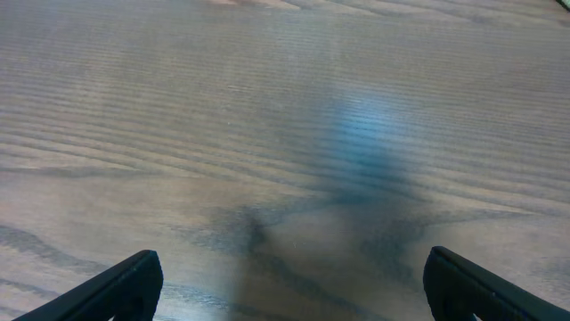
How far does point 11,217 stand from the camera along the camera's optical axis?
187 mm

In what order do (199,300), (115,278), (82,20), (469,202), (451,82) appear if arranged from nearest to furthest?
(115,278) < (199,300) < (469,202) < (451,82) < (82,20)

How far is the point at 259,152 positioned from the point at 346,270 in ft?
0.32

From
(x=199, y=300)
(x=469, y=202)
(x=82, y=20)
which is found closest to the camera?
(x=199, y=300)

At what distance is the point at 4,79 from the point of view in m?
0.24

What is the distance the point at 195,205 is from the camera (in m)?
0.19

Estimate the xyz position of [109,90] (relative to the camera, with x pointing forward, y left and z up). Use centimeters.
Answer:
(23.2, 14.4, 5.7)

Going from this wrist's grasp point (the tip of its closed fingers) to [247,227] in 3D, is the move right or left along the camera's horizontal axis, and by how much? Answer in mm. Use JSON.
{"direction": "left", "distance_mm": 24}

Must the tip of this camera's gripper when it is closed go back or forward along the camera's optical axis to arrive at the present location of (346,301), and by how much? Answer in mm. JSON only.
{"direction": "forward", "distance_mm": 70}

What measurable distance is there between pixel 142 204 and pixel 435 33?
0.28m

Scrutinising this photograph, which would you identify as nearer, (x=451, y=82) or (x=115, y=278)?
(x=115, y=278)

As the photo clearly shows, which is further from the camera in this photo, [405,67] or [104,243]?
[405,67]

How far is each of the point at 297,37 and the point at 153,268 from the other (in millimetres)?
223

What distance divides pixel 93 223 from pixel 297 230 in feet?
0.43

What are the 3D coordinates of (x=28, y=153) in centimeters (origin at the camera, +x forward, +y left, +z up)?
(20.7, 18.7, 0.6)

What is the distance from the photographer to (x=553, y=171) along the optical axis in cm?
19.9

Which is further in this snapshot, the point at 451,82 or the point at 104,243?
the point at 451,82

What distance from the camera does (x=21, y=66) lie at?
244 mm

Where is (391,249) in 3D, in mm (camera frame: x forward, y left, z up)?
(178, -64, -54)

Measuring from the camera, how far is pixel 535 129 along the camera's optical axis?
213 mm

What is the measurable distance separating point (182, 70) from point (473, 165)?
0.23m

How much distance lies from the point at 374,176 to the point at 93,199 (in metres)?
0.19

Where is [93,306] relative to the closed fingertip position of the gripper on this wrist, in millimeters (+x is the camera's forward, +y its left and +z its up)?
(-29, 44, 0)

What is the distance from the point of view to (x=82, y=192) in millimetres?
195

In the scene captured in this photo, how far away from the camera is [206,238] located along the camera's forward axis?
181 millimetres

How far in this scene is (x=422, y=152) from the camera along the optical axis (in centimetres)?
20.6

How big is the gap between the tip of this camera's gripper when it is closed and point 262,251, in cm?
8.6
